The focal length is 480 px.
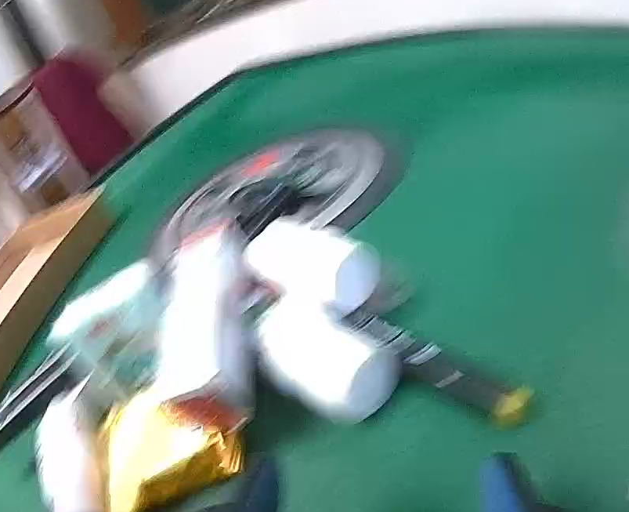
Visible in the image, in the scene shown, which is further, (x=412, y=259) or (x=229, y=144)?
(x=229, y=144)

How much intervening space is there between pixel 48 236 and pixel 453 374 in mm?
535

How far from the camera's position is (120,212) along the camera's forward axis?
1.721ft

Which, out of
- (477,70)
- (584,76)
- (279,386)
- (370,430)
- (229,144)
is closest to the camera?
(370,430)

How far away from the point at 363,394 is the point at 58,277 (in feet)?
1.217

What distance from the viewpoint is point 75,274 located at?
0.446 m

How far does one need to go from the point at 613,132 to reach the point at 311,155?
0.811ft

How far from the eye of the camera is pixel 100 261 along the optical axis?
17.25 inches

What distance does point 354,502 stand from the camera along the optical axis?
16.1cm

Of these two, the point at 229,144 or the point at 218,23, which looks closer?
the point at 229,144

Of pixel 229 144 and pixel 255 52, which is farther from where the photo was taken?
pixel 255 52

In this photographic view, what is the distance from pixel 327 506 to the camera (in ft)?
0.540

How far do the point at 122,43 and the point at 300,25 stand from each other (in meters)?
0.918

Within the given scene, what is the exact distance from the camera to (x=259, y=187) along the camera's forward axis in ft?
1.348

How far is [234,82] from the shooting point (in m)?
0.823

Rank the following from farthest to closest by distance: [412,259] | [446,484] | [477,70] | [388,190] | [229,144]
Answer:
[229,144] > [477,70] > [388,190] > [412,259] > [446,484]

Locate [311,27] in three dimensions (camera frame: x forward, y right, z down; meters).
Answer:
(1.451, -0.031, -0.742)

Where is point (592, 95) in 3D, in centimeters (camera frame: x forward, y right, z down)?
(34.7, 22.5, -14.8)

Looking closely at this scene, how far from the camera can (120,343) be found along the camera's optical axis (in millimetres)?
214

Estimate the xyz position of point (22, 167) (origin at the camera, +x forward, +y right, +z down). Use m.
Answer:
(1.132, -0.792, -0.274)

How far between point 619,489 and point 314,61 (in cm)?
72.4

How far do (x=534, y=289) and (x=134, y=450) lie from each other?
0.200 meters

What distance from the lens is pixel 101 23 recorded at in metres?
1.835
